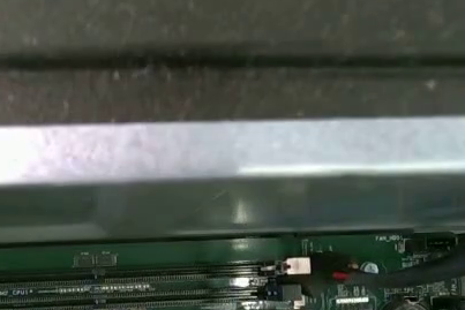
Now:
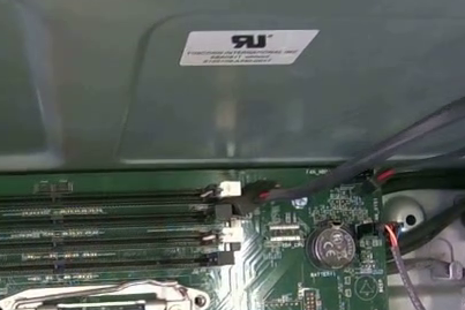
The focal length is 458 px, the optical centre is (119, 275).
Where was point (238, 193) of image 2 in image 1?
[307, 270]
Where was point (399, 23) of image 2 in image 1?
out of view
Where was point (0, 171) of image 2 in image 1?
[35, 241]
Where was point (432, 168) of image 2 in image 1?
out of view
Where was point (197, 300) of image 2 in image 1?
out of view
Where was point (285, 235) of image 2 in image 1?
out of view
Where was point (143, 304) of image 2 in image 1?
out of view
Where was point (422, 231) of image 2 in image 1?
out of view
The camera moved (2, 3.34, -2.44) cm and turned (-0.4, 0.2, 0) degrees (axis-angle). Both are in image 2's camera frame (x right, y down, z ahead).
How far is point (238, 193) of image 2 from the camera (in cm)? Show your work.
Same point in image 1: (307, 270)
Lens distortion: small
With the camera's turn undone = (307, 270) rotated by (0.4, -0.2, 0) degrees = (305, 267)
Disparity in y = 267 - 193 = 74 px
Pixels from centre = 267 - 275 = -8 px
Depth = (focal length · move down - pixels from centre · move ahead) / disparity = (458 · 3.34 - (-8) · (-2.44)) / 74 = (1529.72 - 19.52) / 74 = 1510.2 / 74 = 20.4 cm
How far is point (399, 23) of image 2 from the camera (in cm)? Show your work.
Same point in image 1: out of view, so can't triangulate
Depth ≈ 10.2 cm
